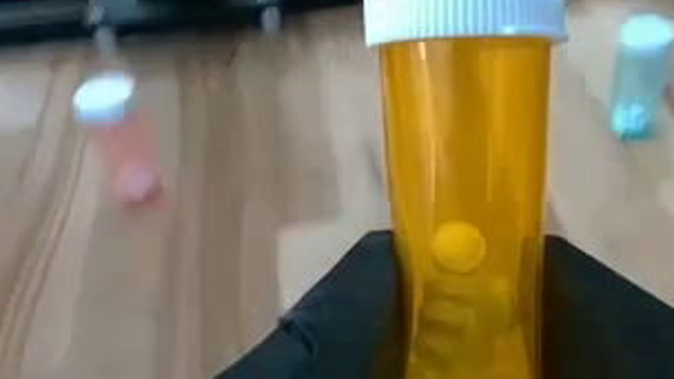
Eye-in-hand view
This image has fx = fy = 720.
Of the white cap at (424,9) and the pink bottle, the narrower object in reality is the white cap.
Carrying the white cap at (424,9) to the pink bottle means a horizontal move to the left in the frame.
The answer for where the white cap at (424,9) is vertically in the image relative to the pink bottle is up.
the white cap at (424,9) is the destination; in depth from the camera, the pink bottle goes closer
